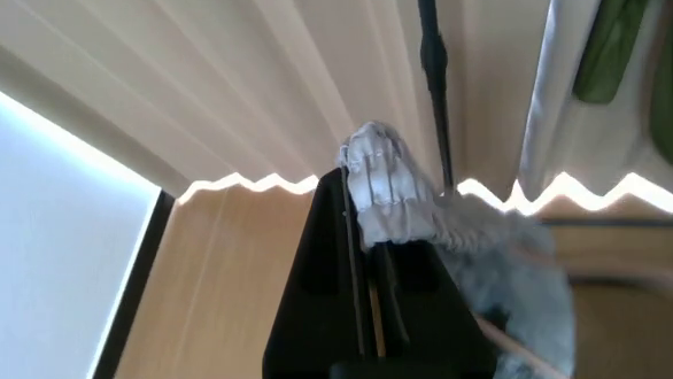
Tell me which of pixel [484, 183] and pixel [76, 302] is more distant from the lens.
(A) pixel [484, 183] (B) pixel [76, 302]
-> B
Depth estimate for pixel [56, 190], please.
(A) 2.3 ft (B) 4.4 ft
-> B
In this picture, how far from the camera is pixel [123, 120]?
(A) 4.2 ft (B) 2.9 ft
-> A
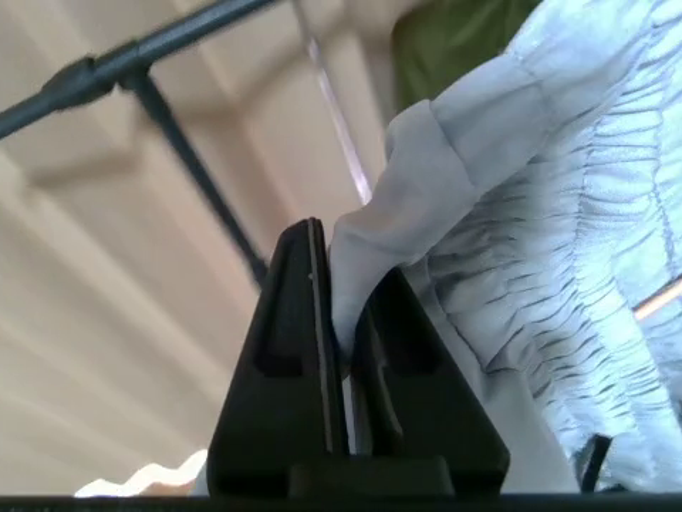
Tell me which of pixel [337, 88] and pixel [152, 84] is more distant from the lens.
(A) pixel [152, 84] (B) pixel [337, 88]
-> B
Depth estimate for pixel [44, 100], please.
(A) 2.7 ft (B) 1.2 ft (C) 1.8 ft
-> B
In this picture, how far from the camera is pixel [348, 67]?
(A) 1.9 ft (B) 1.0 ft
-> A
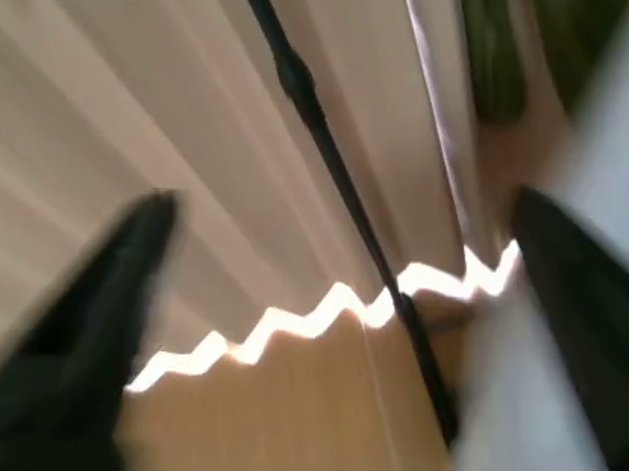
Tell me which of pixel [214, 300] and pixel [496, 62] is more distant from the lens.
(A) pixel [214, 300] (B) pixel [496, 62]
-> A
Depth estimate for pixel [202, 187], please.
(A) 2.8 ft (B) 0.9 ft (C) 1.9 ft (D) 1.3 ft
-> A
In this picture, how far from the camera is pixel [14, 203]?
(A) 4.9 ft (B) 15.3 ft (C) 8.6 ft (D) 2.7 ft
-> D
